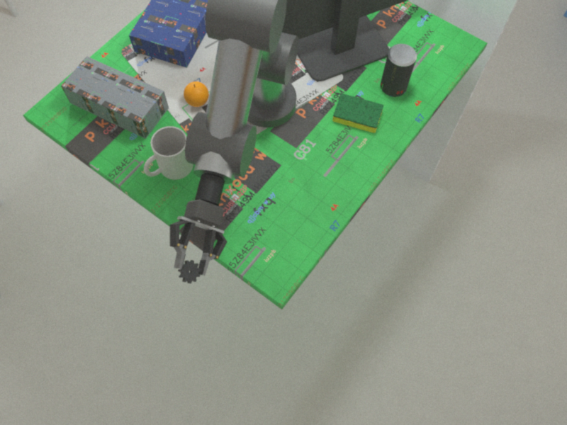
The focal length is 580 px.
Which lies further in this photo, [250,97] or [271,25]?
[250,97]

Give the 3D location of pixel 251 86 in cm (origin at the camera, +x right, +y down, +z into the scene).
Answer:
(-5.8, -23.1, 106.5)

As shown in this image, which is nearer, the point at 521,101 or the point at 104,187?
the point at 104,187

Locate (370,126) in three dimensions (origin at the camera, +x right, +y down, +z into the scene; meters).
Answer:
(0.202, -0.201, 1.349)

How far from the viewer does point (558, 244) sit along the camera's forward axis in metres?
2.151

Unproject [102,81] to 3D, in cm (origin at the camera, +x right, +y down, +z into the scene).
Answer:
(-42.1, -30.5, 134.5)

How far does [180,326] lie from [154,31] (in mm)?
1028

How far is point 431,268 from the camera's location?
2.109 m

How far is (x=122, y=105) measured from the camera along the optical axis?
1315mm

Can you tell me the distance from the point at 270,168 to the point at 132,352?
0.991 m

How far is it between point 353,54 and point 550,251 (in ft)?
3.906

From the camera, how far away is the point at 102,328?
6.583ft

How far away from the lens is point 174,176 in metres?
1.300

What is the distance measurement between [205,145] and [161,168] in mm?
220

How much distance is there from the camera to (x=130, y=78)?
1.348m

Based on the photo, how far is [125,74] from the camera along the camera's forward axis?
1.354 m

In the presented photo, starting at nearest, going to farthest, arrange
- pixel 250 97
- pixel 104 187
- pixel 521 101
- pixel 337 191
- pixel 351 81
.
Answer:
pixel 250 97
pixel 337 191
pixel 351 81
pixel 104 187
pixel 521 101

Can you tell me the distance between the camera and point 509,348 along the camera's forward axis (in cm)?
198.5

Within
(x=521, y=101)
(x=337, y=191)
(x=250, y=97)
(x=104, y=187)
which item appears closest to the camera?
(x=250, y=97)

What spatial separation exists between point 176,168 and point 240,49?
0.361 metres

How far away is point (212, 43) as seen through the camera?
1482 mm

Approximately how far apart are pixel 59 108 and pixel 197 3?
429 mm
